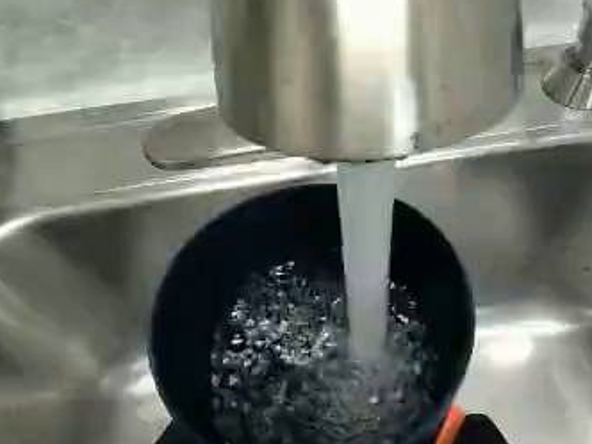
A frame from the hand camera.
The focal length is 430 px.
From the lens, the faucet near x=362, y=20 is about 2.4 inches away.
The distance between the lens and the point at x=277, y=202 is 4.9 inches.
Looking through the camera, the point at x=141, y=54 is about 14.6 inches away.
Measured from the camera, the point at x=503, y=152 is 11.6 inches away.
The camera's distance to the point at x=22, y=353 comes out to 12.3 inches.
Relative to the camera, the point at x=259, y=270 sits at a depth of 5.3 inches.
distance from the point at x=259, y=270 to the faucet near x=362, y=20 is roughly 3.4 inches
